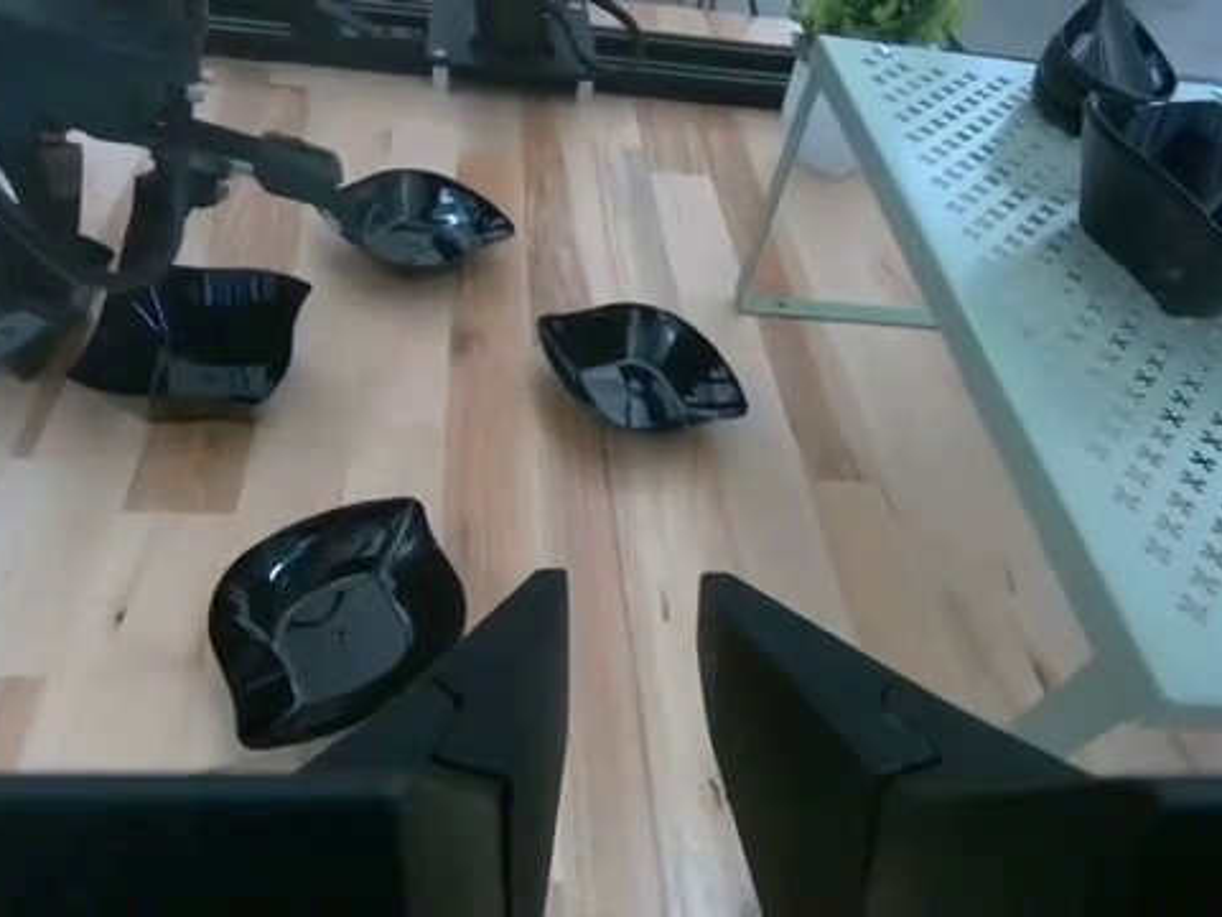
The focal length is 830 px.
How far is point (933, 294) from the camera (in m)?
0.266
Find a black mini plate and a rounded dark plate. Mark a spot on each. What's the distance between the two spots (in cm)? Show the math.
Black mini plate: pixel (337, 607), depth ≈ 30.6 cm
Rounded dark plate: pixel (411, 217), depth ≈ 46.3 cm
Difference across the image ≈ 19.0 cm
Depth difference = 46.3 − 30.6 = 15.7 cm
Straight-line distance = √(difference across the image² + depth difference²) = √(19.0² + 15.7²) = 24.6 cm
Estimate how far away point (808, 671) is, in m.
0.076
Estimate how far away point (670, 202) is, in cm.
55.4
